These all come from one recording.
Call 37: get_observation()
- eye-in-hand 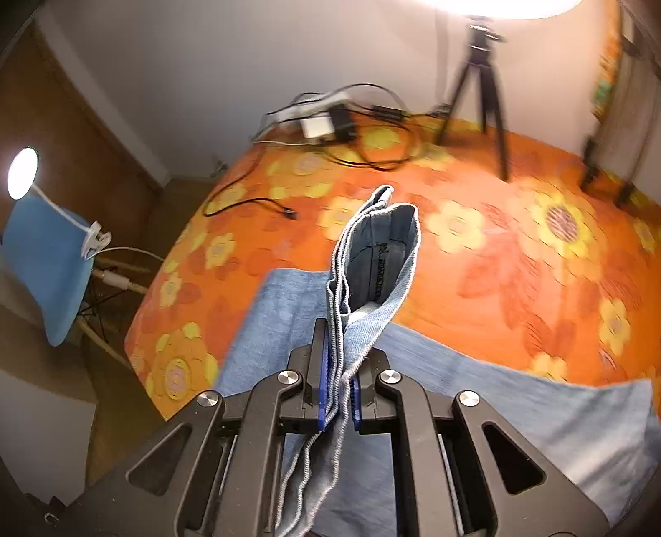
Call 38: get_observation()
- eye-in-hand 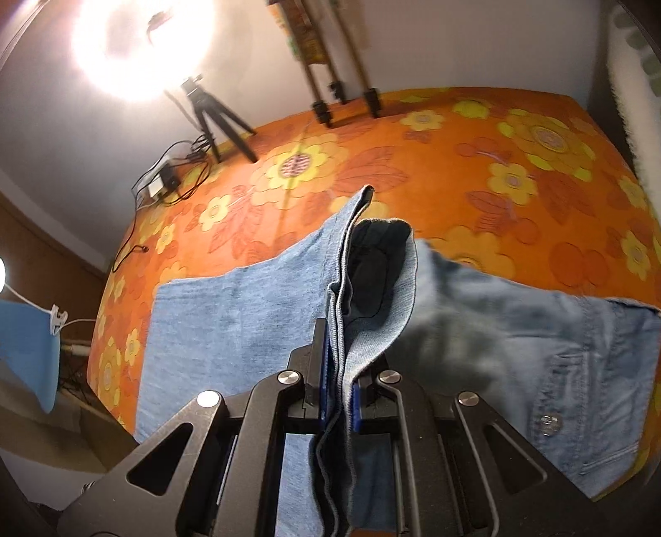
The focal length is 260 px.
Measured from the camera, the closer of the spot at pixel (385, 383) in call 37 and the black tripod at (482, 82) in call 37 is the spot at pixel (385, 383) in call 37.
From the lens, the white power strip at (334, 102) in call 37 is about 388 mm away.
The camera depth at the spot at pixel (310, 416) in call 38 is 69 mm.
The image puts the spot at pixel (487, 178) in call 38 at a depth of 254 mm.
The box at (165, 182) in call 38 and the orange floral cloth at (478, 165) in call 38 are 642 mm apart.
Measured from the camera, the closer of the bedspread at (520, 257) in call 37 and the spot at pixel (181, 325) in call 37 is the bedspread at (520, 257) in call 37.
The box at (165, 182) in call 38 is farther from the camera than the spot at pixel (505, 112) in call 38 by 219 mm.
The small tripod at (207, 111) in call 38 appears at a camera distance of 354 mm.
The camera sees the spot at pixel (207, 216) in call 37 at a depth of 445 mm.
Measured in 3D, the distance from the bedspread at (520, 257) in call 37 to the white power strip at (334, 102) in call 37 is 380 mm.
